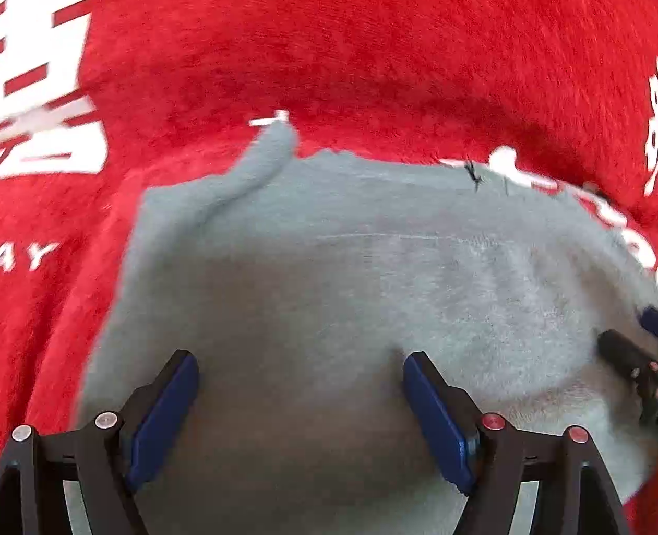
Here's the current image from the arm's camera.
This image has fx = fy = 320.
[INFO] deeper object, point 193,496 vs point 95,149: Point 95,149
[INFO] 3D distance between point 335,340 and point 374,118: 218 millimeters
[INFO] far object point 544,417 vs point 374,118: Point 374,118
[INFO] point 335,340 depth estimate: 127 millimeters
[INFO] viewer distance to point 188,200: 166 millimeters
